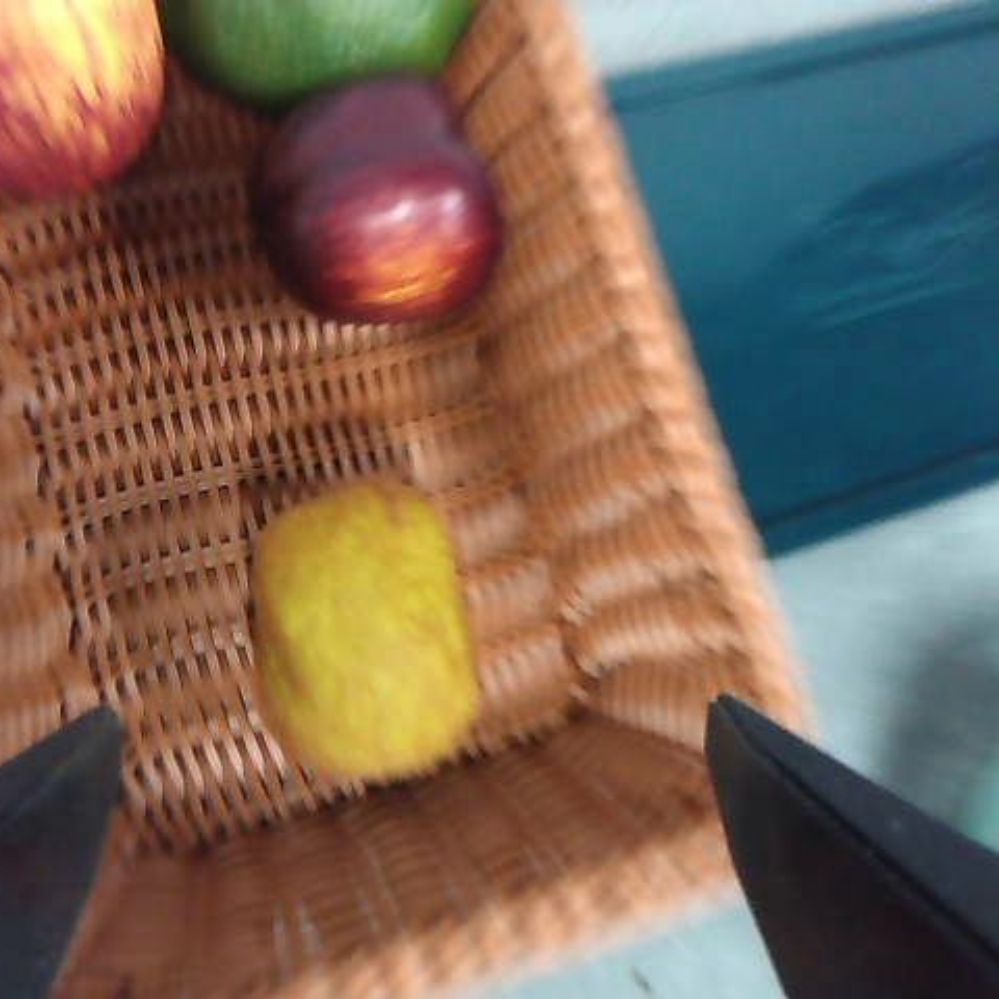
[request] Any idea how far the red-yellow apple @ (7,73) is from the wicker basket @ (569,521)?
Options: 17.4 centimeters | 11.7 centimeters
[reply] 17.4 centimeters
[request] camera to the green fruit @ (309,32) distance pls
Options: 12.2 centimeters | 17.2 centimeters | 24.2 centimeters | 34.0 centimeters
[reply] 24.2 centimeters
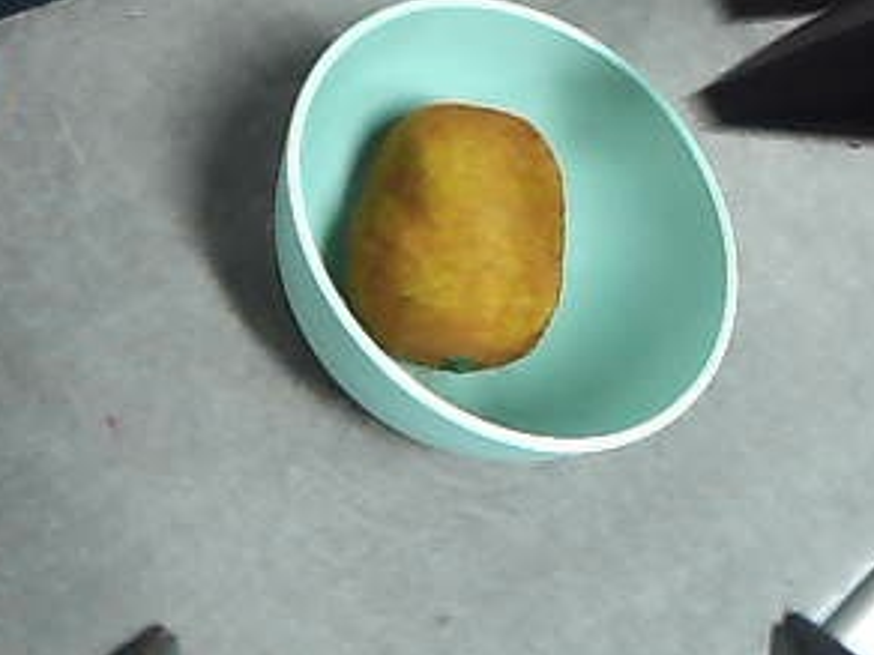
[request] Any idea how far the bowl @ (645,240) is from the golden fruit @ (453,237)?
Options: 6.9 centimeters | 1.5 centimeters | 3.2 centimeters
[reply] 6.9 centimeters
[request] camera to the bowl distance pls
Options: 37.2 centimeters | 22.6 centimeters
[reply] 37.2 centimeters
